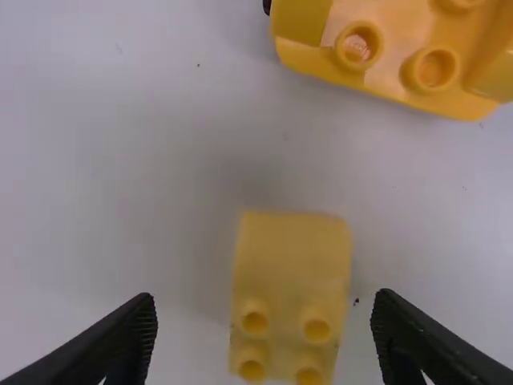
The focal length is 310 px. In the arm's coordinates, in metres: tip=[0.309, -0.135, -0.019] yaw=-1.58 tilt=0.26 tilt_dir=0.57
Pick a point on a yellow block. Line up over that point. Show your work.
Yellow block: at (289, 281)
Going straight down, the gripper lands at: (265, 309)
Gap right in the picture ≈ 0.008 m
Gap up in the picture ≈ 0.013 m
Picture right, in the arm's axes = (cos(yaw), sin(yaw)) = (cos(-1.58), sin(-1.58)) = (-0.009, -1.000)
Picture up, in the arm's axes = (-sin(yaw), cos(yaw)) = (1.000, -0.009)
Move = gap right · picture right + gap up · picture up = 0.008 · (-0.009, -1.000) + 0.013 · (1.000, -0.009) = (0.013, -0.008) m
Goal = tip + move = (0.309, -0.135) + (0.013, -0.008) = (0.322, -0.143) m
Length of the move = √(0.013² + (-0.008)²) = 0.015 m
Lined up already (within 0.02 m)? 0.015 < 0.02, so yes
